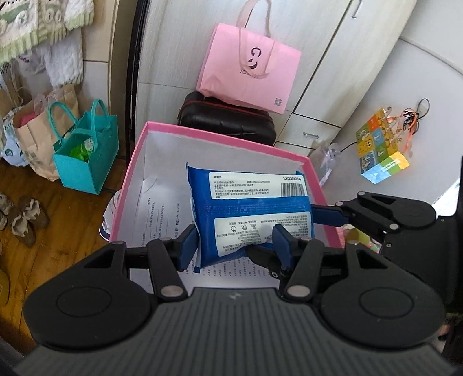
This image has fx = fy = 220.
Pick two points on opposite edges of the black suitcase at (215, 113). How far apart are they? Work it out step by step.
Real size ≈ 34.3 cm
Edge pixels: (181, 106), (274, 127)
Size in pixels = √((274 − 181)² + (127 − 106)²) = 95 px
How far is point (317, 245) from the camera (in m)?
0.098
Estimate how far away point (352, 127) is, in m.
1.014
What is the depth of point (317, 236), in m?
0.222
